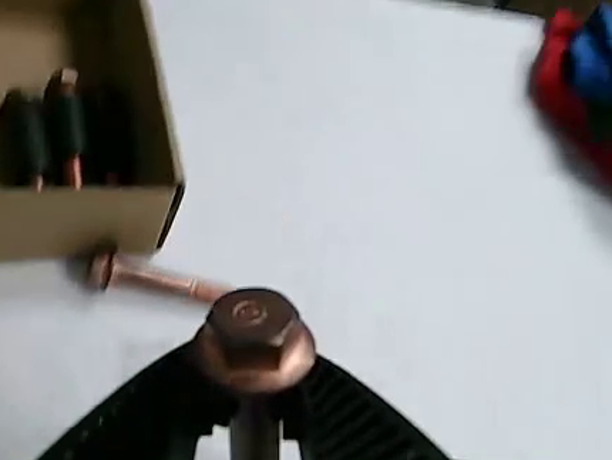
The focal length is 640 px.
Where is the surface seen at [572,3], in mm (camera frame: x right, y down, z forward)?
(859, -729, 2134)

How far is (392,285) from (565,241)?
0.500ft

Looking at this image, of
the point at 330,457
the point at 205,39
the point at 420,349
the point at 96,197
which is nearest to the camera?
the point at 330,457

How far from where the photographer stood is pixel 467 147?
1.487 feet

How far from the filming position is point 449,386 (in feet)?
1.096

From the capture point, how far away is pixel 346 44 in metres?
0.462

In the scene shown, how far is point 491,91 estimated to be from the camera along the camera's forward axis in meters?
0.503

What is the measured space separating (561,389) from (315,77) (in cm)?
24.3

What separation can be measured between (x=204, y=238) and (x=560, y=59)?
35.2 cm

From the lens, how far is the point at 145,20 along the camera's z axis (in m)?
0.314

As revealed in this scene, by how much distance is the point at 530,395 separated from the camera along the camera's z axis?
0.353 metres

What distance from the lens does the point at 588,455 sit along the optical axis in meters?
0.346

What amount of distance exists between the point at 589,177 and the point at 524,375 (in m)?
0.200

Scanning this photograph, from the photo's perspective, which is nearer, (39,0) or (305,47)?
(39,0)

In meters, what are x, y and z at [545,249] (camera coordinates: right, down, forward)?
(0.156, 0.013, 0.425)

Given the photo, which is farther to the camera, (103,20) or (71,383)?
(103,20)

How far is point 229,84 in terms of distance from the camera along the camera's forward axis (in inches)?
15.48

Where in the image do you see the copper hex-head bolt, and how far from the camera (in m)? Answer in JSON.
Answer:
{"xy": [255, 349], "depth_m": 0.114}
